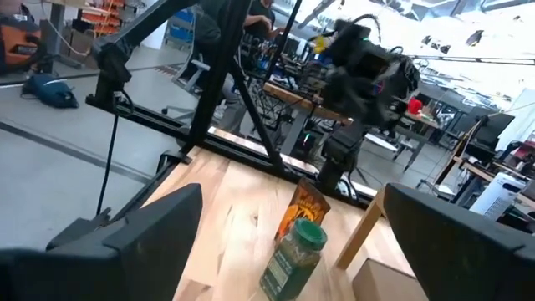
1. What's the horizontal direction, as seen in this image, that the cardboard box near 381,283 should be moved to line up with the gripper?
A) right
B) left
B) left
2. in this photo, which way does the cardboard box near 381,283 have to slide to end up at the green-lidded jar: right or left?
A) right
B) left
B) left
3. Should the gripper move up or down in the image if it needs to get closer to the cardboard box near 381,283?
A) down
B) up
A) down
